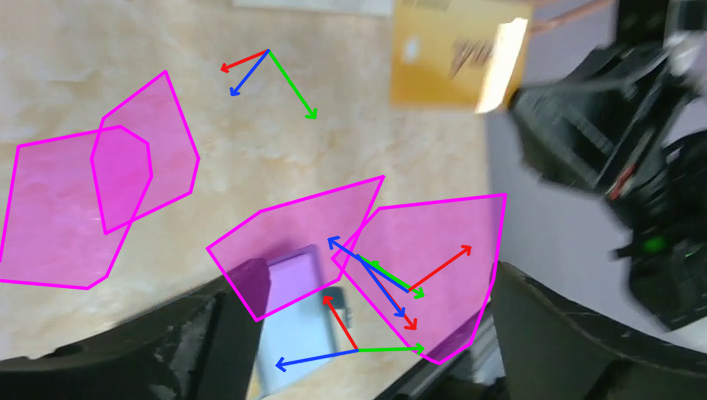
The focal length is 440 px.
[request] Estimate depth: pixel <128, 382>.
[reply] 6.8 cm.
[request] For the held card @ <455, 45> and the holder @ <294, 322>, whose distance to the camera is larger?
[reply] The holder.
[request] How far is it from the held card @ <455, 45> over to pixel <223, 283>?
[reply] 15.2 cm.
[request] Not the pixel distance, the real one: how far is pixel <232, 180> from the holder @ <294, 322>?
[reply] 12.0 cm.
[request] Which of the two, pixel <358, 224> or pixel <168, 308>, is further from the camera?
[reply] Pixel <358, 224>.
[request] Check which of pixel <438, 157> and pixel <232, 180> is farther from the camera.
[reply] Pixel <438, 157>.
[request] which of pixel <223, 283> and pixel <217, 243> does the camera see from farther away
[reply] Pixel <217, 243>.
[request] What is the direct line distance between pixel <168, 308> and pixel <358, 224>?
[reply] 35.1 cm.
